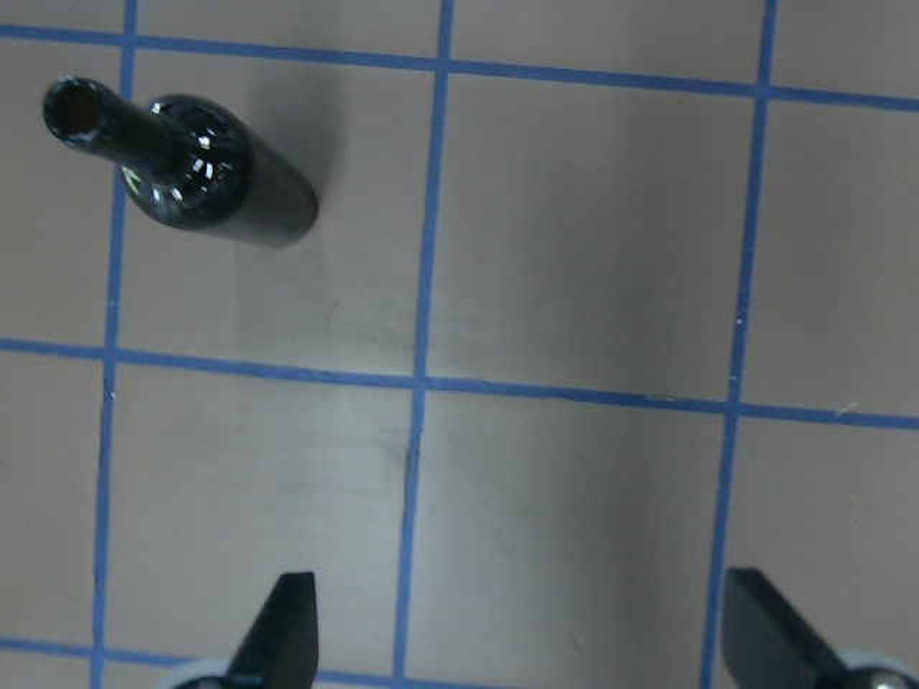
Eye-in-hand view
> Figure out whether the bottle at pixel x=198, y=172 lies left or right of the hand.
Left
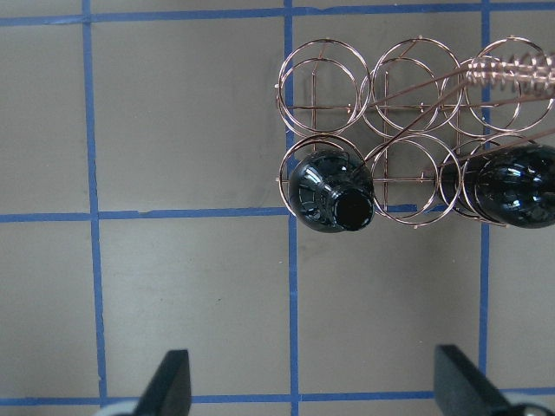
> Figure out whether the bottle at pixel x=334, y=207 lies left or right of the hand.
Right
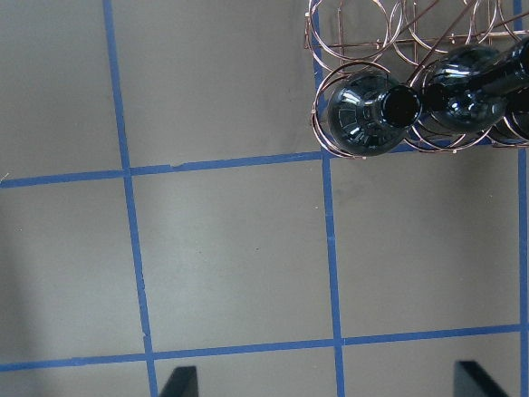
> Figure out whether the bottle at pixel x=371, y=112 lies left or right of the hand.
Right
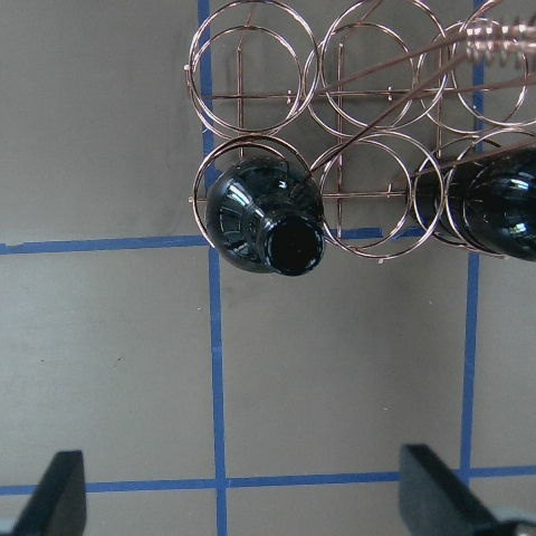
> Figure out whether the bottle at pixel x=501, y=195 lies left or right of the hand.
Right
